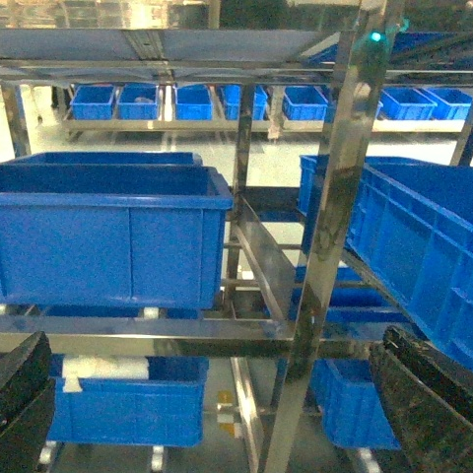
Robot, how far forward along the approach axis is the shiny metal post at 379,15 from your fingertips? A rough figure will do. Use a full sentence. Measured along the approach axis, the fingertips are short of the shiny metal post at 379,15 by 316 millimeters.
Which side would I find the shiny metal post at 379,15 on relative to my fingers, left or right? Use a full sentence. Relative to the end effector, the shiny metal post at 379,15 falls on the right.
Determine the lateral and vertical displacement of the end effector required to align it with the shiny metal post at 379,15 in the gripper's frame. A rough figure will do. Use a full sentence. Aligning the claw with the shiny metal post at 379,15 in the end effector's frame takes 163 millimeters right and 69 millimeters up.
